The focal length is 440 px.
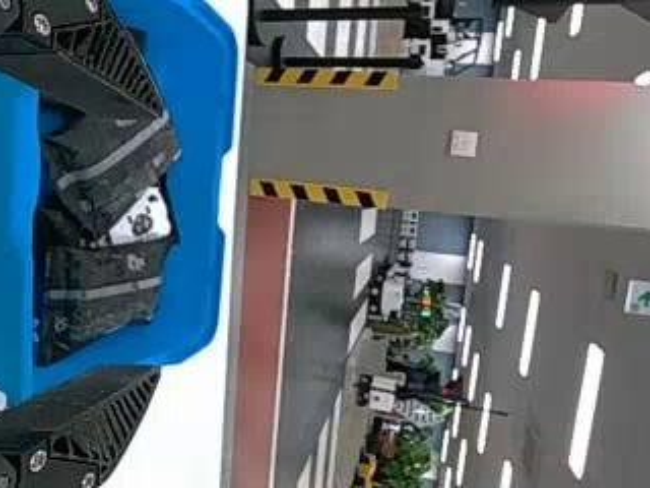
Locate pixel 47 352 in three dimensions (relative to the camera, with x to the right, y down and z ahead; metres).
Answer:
(-0.205, 0.081, 0.321)

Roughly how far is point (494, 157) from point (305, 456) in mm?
4009

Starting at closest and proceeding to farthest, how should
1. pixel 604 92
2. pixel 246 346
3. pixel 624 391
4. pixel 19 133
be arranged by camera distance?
1. pixel 19 133
2. pixel 604 92
3. pixel 246 346
4. pixel 624 391

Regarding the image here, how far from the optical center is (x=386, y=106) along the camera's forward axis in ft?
7.628

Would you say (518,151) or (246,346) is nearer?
(518,151)

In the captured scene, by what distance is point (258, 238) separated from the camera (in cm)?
286.0

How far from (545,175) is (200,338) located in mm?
2157

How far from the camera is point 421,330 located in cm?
950.1

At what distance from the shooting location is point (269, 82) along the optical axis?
8.080 feet

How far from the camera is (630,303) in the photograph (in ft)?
9.723

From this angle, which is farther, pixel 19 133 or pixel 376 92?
pixel 376 92

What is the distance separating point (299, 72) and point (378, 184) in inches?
30.01

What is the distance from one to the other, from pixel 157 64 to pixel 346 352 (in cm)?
696.4

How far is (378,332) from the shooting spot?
928.9 centimetres

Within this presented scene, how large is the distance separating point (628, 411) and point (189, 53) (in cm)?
413.1

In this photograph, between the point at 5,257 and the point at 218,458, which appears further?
the point at 218,458

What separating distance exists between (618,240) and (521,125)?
2.405 m

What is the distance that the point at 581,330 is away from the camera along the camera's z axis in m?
4.512

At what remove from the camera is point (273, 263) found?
3169 millimetres

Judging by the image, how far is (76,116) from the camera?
0.328 m

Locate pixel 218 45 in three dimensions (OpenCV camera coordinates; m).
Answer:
(-0.104, -0.195, 0.427)

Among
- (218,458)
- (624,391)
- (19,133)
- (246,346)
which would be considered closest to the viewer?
(19,133)

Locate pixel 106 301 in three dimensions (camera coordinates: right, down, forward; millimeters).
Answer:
(-170, 45, 339)
